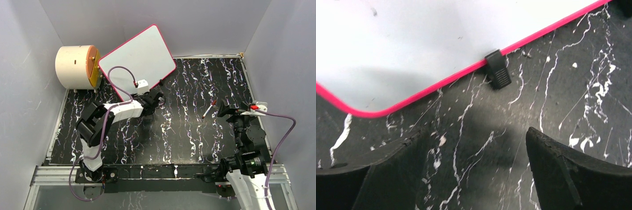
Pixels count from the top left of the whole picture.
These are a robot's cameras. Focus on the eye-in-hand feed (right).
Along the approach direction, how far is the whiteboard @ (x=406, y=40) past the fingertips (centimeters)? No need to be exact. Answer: 3
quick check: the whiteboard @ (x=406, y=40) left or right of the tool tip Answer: left
